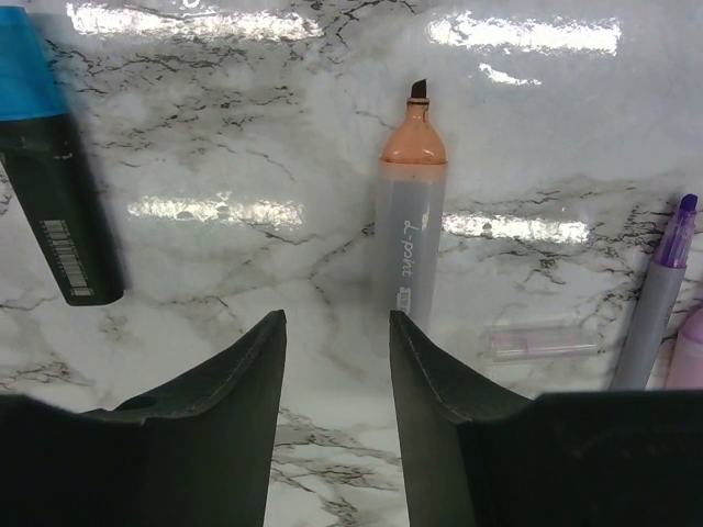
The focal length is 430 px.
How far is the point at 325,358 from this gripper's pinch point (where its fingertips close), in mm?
47

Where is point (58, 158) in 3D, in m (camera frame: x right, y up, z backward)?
(-0.102, 0.037, -0.148)

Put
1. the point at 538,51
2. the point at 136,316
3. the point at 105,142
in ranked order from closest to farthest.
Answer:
the point at 538,51, the point at 105,142, the point at 136,316

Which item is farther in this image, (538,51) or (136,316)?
(136,316)

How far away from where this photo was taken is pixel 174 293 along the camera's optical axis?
0.18 meters

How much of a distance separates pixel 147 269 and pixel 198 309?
2.6 cm

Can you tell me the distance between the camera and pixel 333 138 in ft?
0.50

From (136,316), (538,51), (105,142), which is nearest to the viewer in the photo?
(538,51)

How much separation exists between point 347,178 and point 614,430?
0.444 feet

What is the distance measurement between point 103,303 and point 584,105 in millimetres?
194

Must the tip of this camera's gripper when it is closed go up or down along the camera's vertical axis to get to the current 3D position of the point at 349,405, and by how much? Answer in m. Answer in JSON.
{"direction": "down", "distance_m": 0.046}

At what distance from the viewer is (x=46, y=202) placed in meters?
0.15

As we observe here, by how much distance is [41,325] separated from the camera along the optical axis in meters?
0.19

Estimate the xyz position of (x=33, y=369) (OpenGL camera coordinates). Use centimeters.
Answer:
(-15.4, -5.0, -20.5)

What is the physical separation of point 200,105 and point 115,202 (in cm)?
5.3

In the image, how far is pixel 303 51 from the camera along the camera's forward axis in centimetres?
14.2

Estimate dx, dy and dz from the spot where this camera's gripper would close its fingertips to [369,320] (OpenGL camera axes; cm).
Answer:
(1.2, -0.3, -3.2)

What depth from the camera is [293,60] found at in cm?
14.3

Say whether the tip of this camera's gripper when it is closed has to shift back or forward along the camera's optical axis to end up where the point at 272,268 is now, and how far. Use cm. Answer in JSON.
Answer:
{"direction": "forward", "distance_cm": 2.6}

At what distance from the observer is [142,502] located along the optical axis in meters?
0.06

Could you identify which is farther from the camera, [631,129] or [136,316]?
[136,316]

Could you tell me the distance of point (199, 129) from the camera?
154 millimetres

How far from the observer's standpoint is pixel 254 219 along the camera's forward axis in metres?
0.17

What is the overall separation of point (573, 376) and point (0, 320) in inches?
10.15

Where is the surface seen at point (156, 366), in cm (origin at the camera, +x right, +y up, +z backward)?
(-9.2, -4.6, -19.9)

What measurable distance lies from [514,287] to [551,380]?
5.1 cm

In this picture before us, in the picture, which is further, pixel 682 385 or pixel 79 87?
pixel 682 385
